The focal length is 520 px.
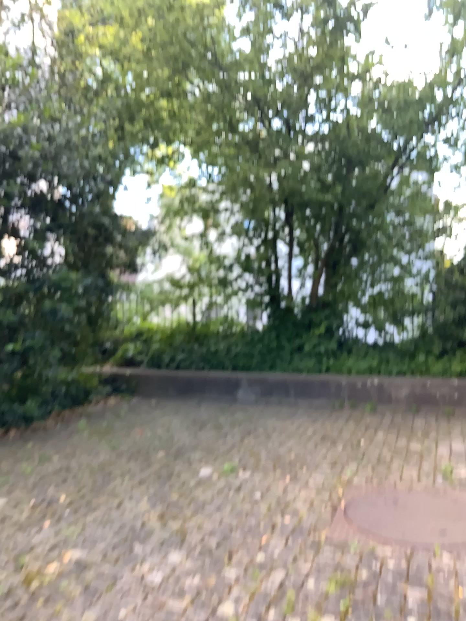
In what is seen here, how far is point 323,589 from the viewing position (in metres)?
2.22

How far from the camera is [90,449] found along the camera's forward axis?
13.8 ft

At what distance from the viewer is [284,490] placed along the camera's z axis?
339 cm

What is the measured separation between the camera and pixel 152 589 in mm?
2236

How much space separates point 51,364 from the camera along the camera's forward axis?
4551 millimetres

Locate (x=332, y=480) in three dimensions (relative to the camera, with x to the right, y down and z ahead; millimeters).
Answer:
(686, 1206, 3561)

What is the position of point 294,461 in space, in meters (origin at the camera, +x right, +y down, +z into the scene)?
(0.47, 1.19, 3.94)

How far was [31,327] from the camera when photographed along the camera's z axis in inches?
179

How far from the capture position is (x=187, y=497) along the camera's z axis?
3.26 meters

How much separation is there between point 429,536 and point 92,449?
261cm

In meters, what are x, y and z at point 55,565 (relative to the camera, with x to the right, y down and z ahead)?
(-0.83, 1.23, 2.45)

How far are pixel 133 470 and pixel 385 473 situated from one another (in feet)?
5.87

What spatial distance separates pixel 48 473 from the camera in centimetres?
366

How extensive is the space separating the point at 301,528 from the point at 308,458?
1.18 metres

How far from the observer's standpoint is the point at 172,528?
2.83 metres
